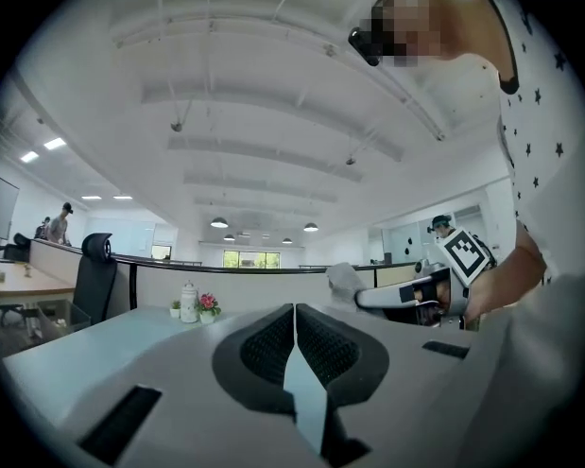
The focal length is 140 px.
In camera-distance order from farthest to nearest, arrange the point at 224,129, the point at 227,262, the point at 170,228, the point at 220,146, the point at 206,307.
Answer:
the point at 227,262 > the point at 170,228 > the point at 220,146 > the point at 224,129 > the point at 206,307

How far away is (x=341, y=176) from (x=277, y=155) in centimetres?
191.4

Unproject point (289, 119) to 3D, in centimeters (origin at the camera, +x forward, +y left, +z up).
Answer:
(234.8, 5.1, 223.4)

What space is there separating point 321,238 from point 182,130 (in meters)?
5.828

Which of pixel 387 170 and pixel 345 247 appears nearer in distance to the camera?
pixel 387 170

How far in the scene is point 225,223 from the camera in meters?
3.840

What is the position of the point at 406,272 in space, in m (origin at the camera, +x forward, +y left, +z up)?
(1.289, -1.249, -0.422)

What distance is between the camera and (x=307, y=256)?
6.869 metres

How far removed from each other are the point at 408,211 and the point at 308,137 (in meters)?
2.824

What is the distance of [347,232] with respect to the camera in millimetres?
4941

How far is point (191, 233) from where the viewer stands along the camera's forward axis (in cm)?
494.9

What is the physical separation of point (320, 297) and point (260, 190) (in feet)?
13.621

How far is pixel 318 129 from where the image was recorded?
2.552m

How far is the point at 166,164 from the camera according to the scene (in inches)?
102.56

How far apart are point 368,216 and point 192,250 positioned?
6.566 m

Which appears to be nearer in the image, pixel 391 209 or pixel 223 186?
pixel 391 209

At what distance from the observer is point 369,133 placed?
2413 millimetres

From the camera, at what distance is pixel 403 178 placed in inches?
114.17

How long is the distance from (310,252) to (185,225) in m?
5.306

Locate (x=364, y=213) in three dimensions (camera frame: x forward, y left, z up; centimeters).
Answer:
(417.4, -224.6, 65.4)

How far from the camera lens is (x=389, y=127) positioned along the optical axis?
2.153 m

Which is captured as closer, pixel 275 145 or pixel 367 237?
pixel 275 145

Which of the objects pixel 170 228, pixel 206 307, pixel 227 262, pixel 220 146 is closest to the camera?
pixel 206 307
